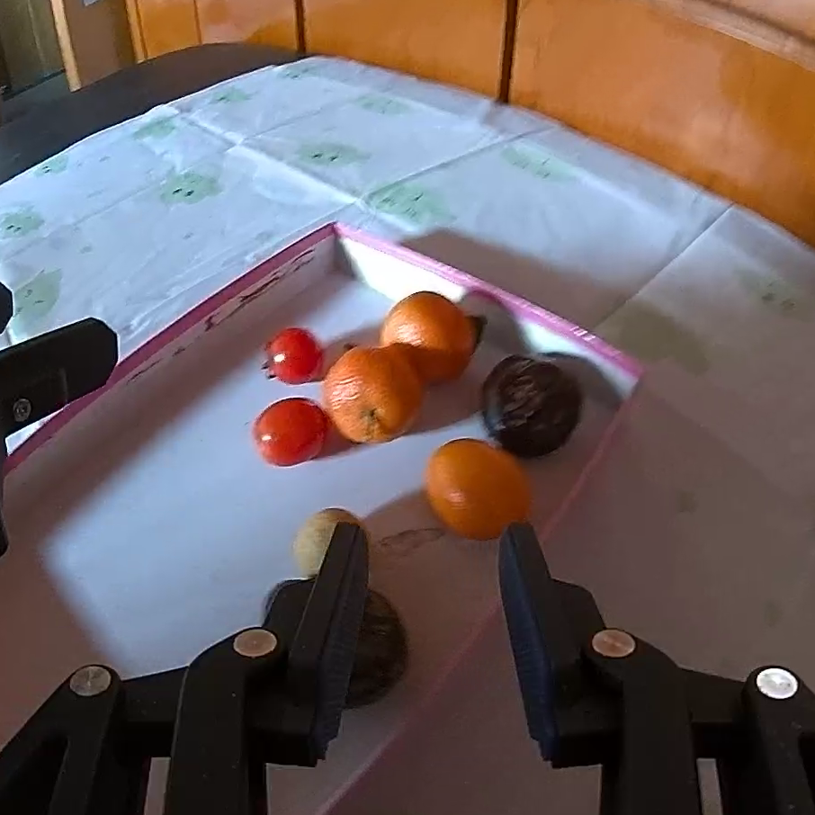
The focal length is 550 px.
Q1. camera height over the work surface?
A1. It's 197 millimeters up.

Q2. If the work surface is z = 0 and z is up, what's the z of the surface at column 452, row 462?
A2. Its height is 32 millimeters.

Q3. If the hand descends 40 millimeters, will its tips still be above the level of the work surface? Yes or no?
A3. yes

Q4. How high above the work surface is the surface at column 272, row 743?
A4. Its height is 117 millimeters.

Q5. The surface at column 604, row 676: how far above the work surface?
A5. Its height is 117 millimeters.

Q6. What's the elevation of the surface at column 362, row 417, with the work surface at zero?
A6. Its height is 29 millimeters.

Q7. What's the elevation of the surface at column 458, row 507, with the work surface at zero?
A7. It's 26 millimeters up.

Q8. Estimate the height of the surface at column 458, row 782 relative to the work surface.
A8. Its height is 0 millimeters.

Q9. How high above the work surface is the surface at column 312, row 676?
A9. It's 116 millimeters up.

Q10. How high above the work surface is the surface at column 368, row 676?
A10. It's 35 millimeters up.

